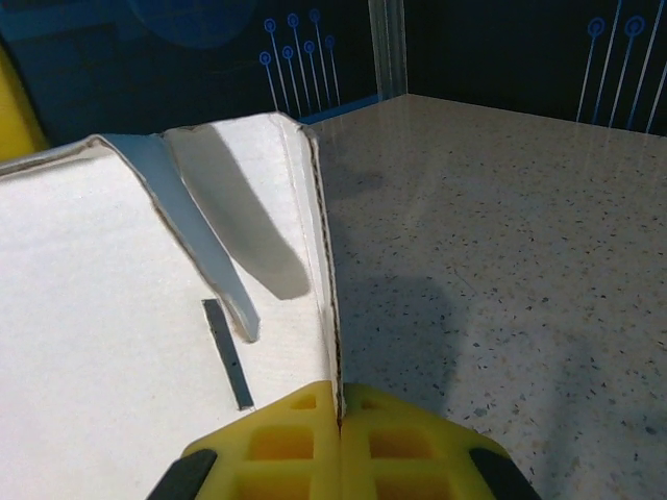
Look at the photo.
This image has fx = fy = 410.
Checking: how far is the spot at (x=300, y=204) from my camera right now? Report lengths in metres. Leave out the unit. 0.089
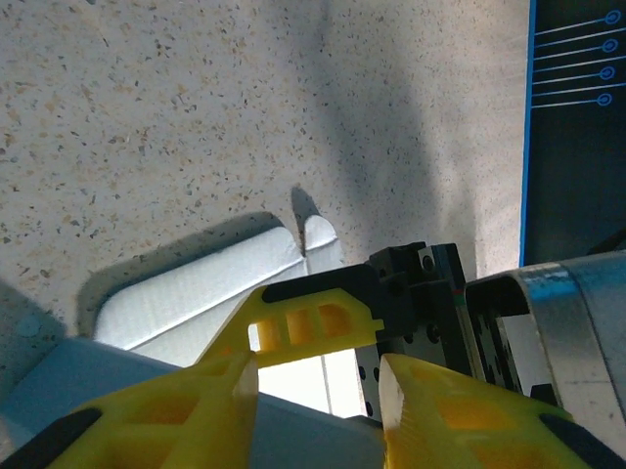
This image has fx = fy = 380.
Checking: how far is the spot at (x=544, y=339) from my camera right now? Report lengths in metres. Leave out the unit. 0.067
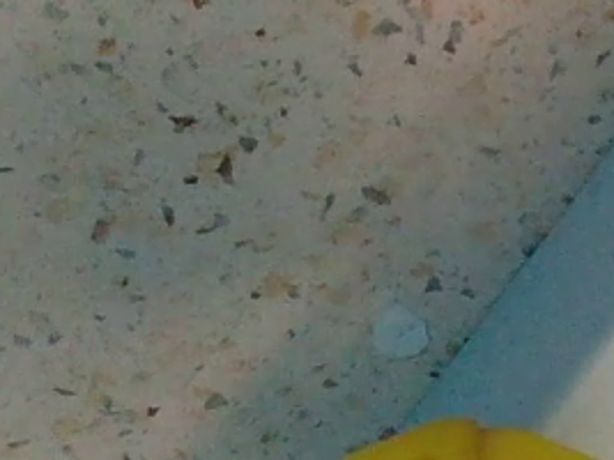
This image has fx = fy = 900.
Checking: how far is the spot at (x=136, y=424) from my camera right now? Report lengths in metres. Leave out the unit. 0.125
